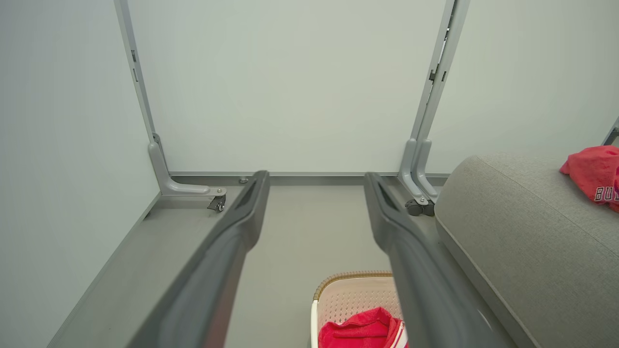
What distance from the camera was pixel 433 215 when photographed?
0.876 meters

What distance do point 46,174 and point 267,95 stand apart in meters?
0.581

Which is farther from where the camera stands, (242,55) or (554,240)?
(242,55)

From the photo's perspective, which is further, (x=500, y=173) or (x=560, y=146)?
(x=560, y=146)

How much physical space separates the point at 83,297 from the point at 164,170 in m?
0.394

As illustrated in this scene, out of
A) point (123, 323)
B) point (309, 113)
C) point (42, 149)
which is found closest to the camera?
point (42, 149)

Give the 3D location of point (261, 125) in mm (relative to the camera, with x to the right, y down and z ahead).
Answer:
(-169, -143, 854)

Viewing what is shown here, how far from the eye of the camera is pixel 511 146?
3.298 ft

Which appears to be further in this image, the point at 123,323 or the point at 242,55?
the point at 242,55

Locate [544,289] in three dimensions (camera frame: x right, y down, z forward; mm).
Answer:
(421, 223, 400)

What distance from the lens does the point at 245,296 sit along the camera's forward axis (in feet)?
1.920

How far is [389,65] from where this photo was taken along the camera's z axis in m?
0.804

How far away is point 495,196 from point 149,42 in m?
1.008

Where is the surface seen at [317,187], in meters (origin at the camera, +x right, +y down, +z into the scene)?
(0.038, 0.092, 1.014)

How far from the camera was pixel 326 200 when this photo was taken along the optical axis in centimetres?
93.8

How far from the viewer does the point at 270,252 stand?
0.710 meters

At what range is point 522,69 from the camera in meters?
0.849

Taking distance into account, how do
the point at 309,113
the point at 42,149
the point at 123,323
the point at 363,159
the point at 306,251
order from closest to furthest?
the point at 42,149, the point at 123,323, the point at 306,251, the point at 309,113, the point at 363,159

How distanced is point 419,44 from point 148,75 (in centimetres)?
87.9

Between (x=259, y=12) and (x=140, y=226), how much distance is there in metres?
0.767

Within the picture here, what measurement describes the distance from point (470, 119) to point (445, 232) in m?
0.514

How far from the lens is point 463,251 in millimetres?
603

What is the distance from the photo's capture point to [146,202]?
0.708 meters
